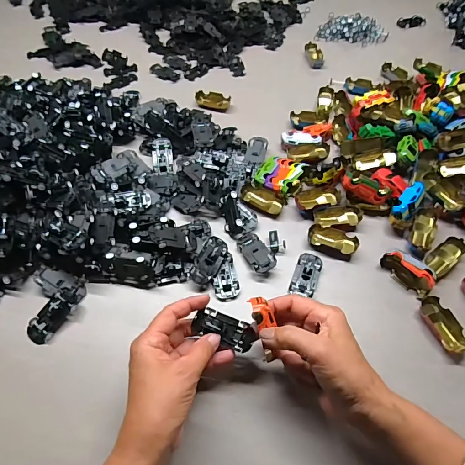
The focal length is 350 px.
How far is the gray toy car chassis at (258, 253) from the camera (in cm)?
45.2
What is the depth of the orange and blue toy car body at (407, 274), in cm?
42.8
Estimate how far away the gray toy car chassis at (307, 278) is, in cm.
43.8
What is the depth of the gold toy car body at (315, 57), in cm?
70.5
